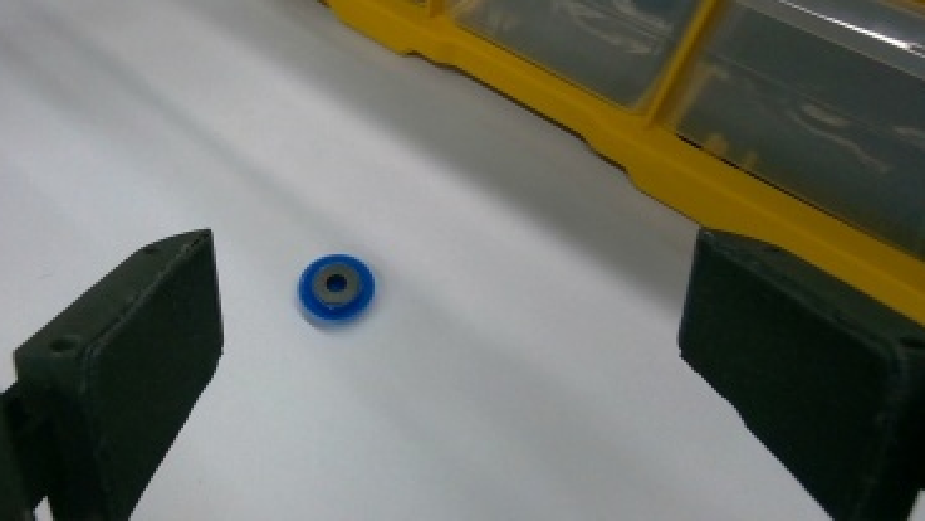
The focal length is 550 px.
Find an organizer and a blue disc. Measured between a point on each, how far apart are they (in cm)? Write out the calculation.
Organizer: pixel (810, 101), depth ≈ 19.4 cm
Blue disc: pixel (335, 288), depth ≈ 20.7 cm
Gap in the image plane ≈ 18.4 cm
Depth gap = 20.7 − 19.4 = 1.3 cm
Straight-line distance = √(gap in the image plane² + depth gap²) = √(18.4² + 1.3²) = 18.4 cm
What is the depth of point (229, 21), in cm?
31.6
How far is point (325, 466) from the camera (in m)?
0.174
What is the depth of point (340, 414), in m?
0.185
